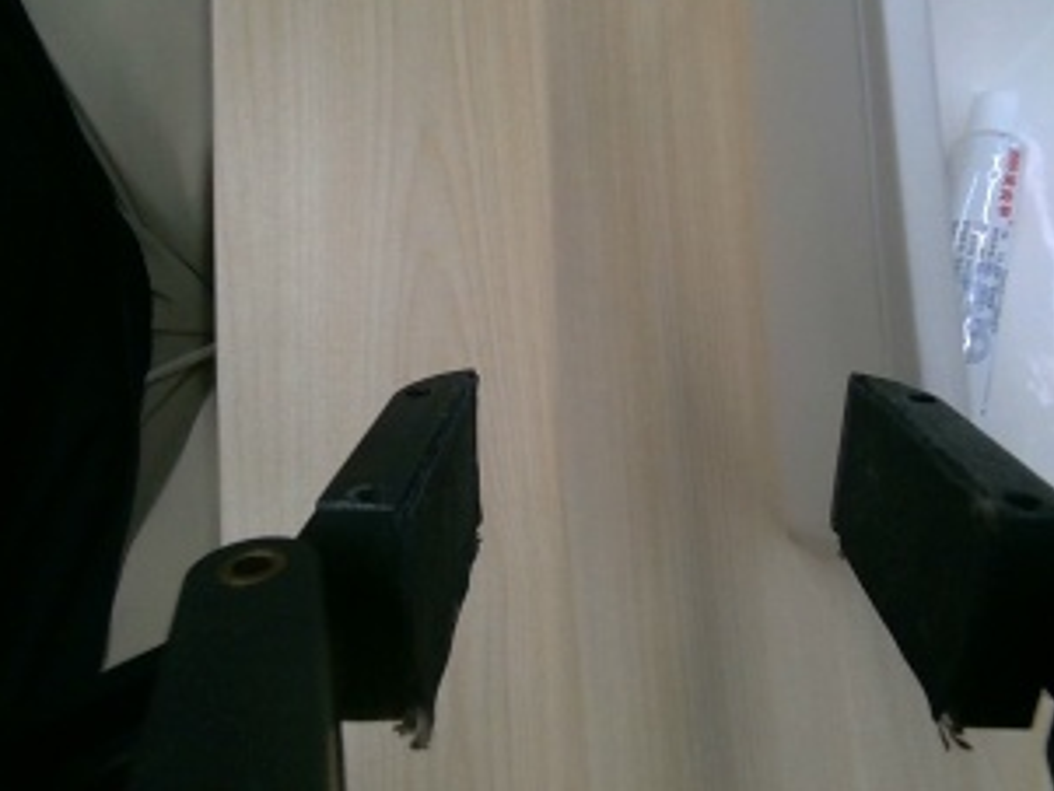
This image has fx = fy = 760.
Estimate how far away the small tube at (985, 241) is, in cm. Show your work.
Physical size ~ 10.6 cm
Edges: (985, 96), (985, 404)
Apparent size = 404 - 96 = 308 px
Depth = focal length * physical size / apparent size = 760 * 10.6 / 308 = 26.2 cm
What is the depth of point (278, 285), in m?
0.24
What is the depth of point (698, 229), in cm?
25.0
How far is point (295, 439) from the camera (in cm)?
23.4
